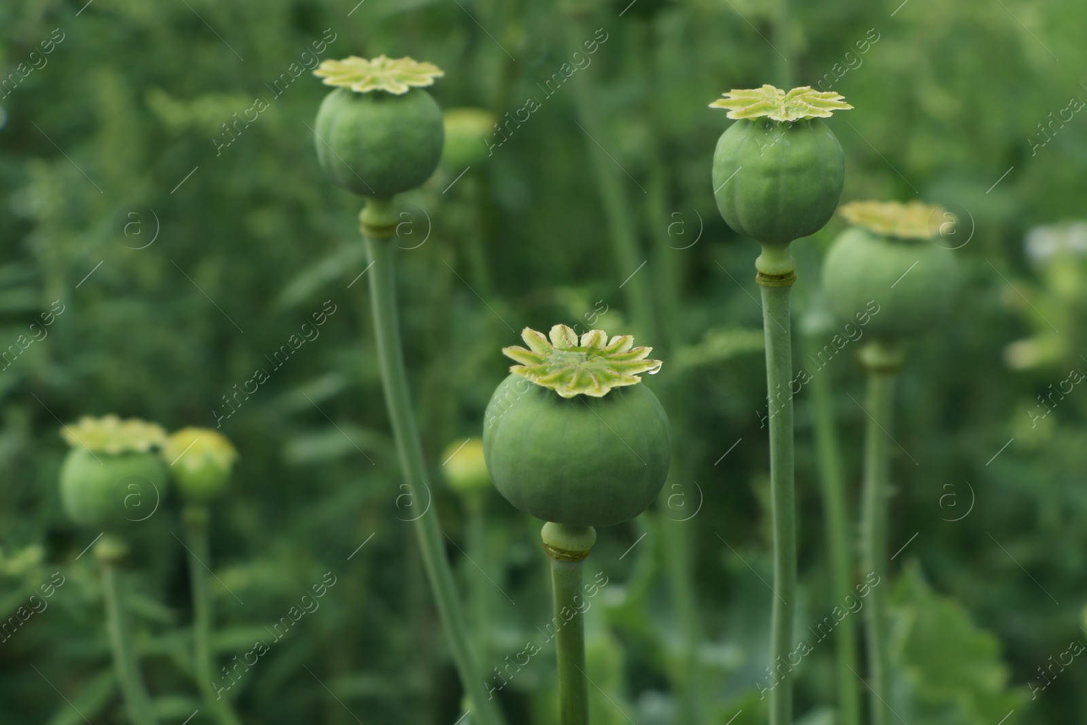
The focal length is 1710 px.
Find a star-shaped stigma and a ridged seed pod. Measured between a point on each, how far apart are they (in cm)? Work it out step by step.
Star-shaped stigma: pixel (581, 361), depth ≈ 39.0 cm
Ridged seed pod: pixel (577, 429), depth ≈ 38.2 cm
Gap across the image ≈ 1.5 cm
Depth gap = 39.0 - 38.2 = 0.8 cm
Total distance = √(gap across the image² + depth gap²) = √(1.5² + 0.8²) = 1.7 cm
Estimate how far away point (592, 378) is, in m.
0.38
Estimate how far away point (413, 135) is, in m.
0.45
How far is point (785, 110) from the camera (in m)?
0.39
